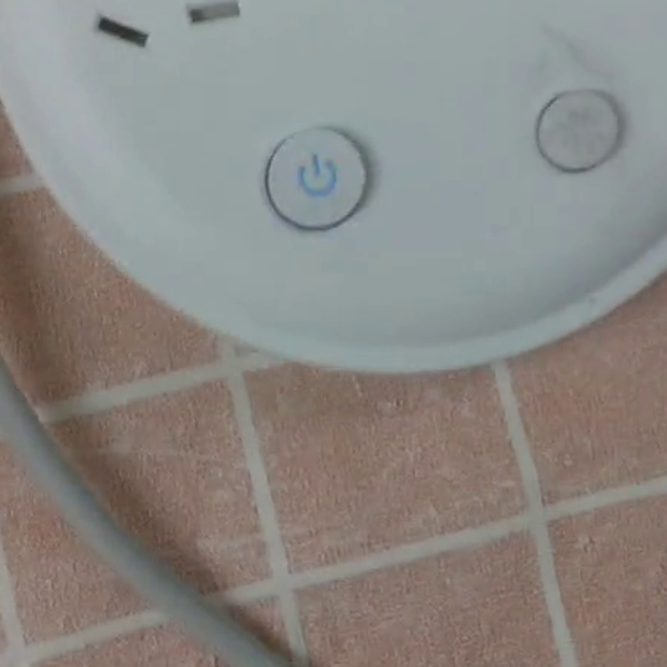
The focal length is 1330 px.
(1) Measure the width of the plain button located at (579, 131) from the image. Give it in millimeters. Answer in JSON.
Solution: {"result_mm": 15}
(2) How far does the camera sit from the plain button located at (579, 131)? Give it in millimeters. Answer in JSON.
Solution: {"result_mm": 225}
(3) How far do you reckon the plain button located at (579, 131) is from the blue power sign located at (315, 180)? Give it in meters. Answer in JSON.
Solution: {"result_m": 0.046}
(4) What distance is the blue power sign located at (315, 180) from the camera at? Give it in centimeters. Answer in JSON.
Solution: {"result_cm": 21.9}
